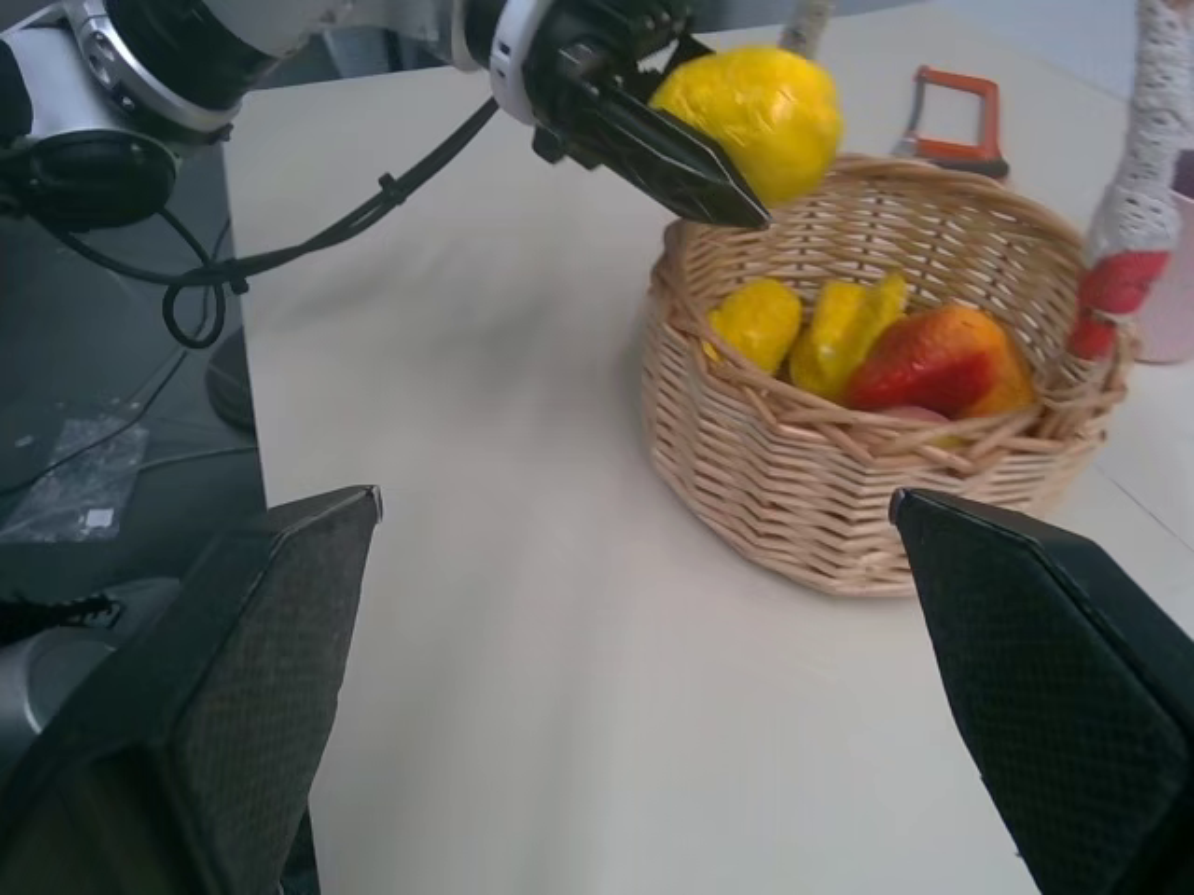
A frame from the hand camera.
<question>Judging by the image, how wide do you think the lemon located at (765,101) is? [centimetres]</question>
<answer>3.6</answer>
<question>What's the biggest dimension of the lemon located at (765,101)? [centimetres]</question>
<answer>5.2</answer>
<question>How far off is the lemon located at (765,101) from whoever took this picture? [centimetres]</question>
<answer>21.6</answer>
